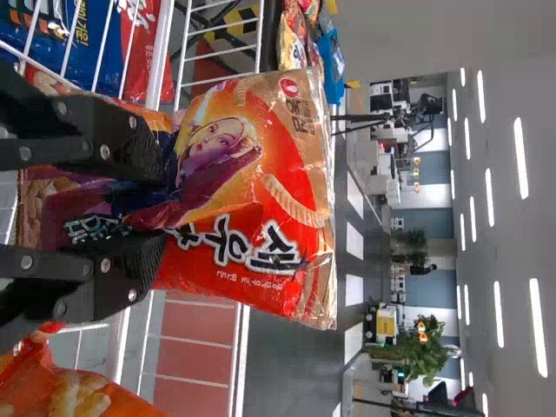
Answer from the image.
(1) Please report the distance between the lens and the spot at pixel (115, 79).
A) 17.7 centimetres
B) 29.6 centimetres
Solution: B) 29.6 centimetres
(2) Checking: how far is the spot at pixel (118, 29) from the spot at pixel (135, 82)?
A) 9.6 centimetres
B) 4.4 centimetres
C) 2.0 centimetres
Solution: B) 4.4 centimetres
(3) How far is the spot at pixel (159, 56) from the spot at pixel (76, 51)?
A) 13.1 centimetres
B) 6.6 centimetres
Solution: B) 6.6 centimetres
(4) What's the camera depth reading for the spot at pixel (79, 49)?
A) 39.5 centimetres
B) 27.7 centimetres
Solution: B) 27.7 centimetres
